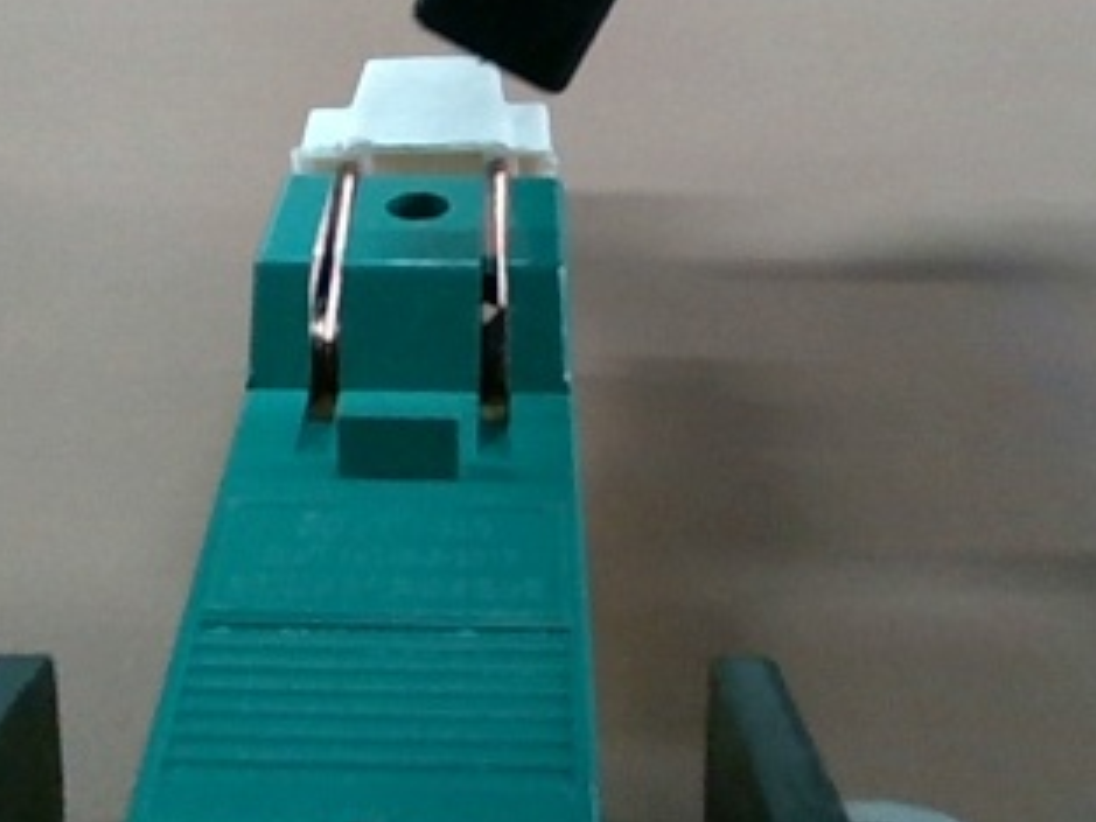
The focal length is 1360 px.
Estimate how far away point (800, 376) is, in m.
0.238
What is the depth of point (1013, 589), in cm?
19.0
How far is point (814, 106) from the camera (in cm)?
34.6
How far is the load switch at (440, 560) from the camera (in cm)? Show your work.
True span ≈ 4.3 cm
Edges: (192, 574), (584, 552)
Span in the image = sqrt((584 - 192)^2 + (574 - 552)^2) = 393 px
Depth = focal length * true span / span in the image = 1360 * 4.3 / 393 = 14.9 cm
